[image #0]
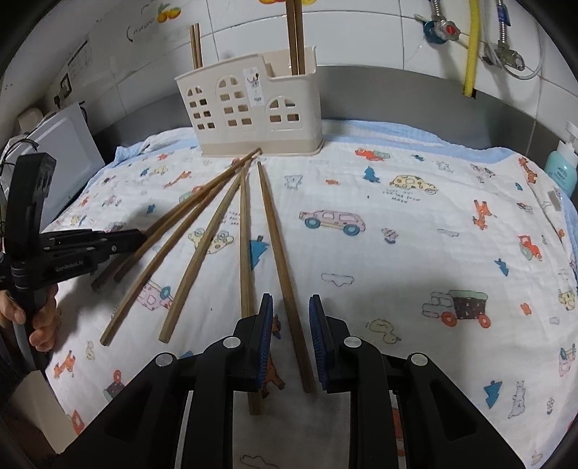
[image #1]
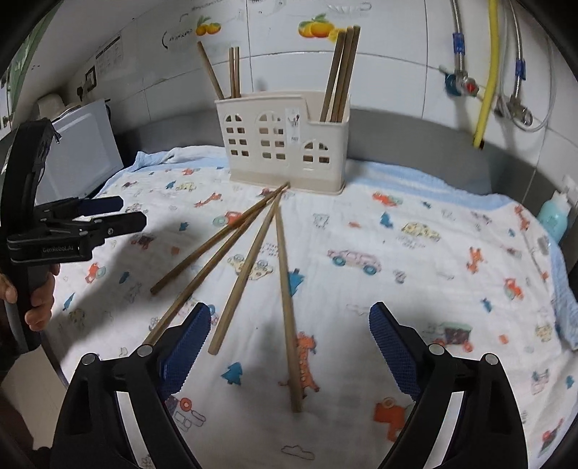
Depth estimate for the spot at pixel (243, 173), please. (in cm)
34.8
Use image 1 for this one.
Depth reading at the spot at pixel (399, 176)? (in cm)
35.4
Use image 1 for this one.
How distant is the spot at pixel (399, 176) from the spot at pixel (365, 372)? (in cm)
33.9
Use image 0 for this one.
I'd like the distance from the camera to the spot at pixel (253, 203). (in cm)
21.2
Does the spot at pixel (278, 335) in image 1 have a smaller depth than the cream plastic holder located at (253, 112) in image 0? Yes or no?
Yes.
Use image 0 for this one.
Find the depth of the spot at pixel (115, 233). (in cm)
17.7
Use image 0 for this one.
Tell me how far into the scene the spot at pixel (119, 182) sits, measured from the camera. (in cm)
34.0
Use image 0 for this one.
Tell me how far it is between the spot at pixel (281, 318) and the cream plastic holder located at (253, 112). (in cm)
23.9
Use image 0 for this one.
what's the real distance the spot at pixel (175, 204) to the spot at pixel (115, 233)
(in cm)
8.3
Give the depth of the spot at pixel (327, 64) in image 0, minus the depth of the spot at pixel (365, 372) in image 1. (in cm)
12.9
